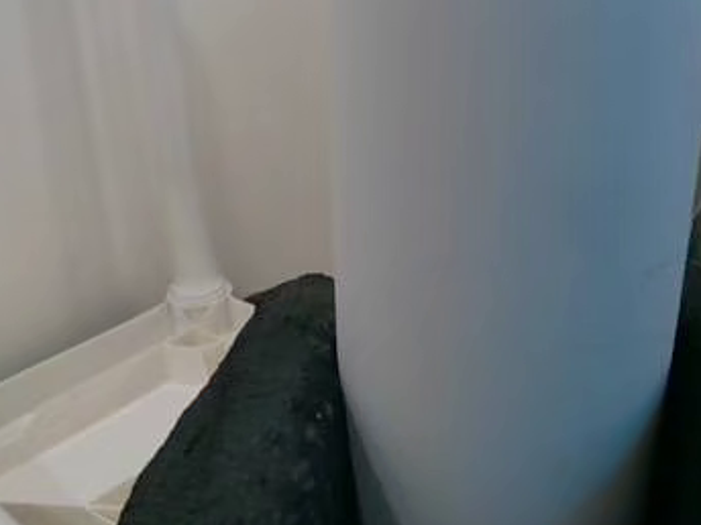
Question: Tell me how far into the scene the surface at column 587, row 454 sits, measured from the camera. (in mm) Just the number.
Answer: 67

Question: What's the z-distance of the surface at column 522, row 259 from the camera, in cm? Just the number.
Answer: 6.0

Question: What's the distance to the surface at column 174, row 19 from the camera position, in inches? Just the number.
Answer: 27.1

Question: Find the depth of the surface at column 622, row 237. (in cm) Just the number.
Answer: 6.0

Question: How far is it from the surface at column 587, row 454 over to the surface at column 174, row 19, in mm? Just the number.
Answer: 679

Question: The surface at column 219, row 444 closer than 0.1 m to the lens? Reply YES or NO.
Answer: YES

